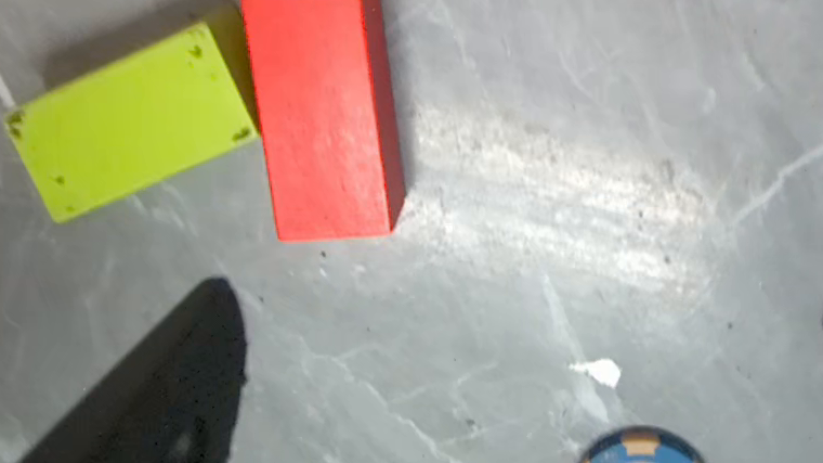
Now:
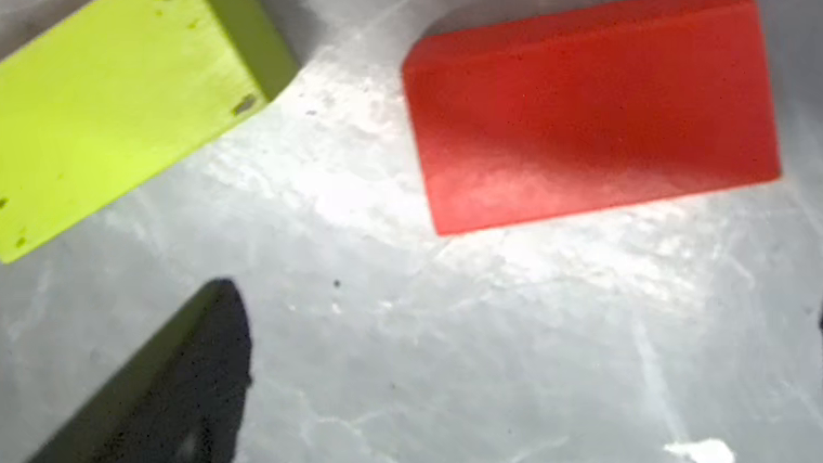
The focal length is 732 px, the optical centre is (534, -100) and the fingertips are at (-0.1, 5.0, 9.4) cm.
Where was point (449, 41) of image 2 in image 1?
[395, 74]
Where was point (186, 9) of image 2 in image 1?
[210, 63]
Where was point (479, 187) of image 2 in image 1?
[422, 178]
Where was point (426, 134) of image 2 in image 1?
[381, 141]
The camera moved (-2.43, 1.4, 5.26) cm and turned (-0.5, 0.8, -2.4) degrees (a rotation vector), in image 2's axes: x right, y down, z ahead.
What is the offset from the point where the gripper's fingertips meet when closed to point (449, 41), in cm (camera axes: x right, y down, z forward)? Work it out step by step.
Same point in image 1: (395, 74)
Lens distortion: small
Corrected for the turn = (395, 74) rotated by (0.5, -0.8, 2.4) degrees = (378, 62)
Shift in x = 378 - 449 = -71 px
Pixels from centre = 378 - 534 = -156 px
Depth = (focal length * move right - pixels from centre * move ahead) / shift = (732 * (-2.43) - (-156) * 5.26) / (-71) = (-1778.76 - (-820.56)) / (-71) = -958.2 / (-71) = 13.5 cm
Right of the camera ~ -1.6 cm
Down from the camera ~ 2.4 cm
From the fingertips = (right, down, depth) - fingertips = (-1.6, 2.4, 13.5) - (-0.1, 5.0, 9.4) = (-1.5, -2.6, 4.1) cm
Would the fingertips close on that exact spot? no
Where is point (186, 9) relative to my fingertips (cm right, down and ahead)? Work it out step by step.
Same point in image 1: (210, 63)
Lens distortion: small, but non-square pixels can throw off triangulation
Depth ~ 12.3 cm
Right of the camera = (x - centre x) * depth / focal length = (186 - 534) * 12.3 / 732 = -5.8 cm
Down from the camera = (y - centre y) * depth / focal length = (9 - (-100)) * 12.3 / 732 = 1.8 cm
From the fingertips = (right, down, depth) - fingertips = (-5.8, 1.8, 12.3) - (-0.1, 5.0, 9.4) = (-5.7, -3.2, 2.9) cm
Would the fingertips close on that exact spot? no
